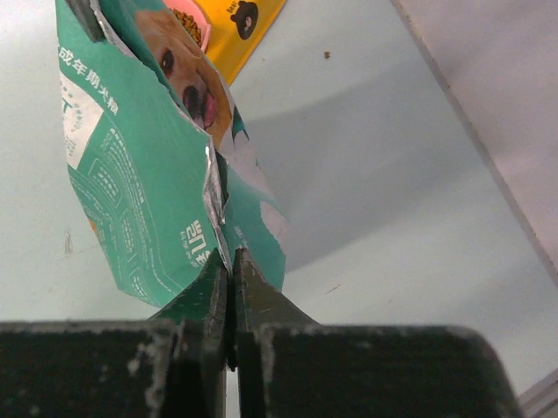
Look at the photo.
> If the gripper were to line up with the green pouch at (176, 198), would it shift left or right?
Left.
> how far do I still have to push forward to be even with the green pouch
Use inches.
About 1.5 inches, forward only.
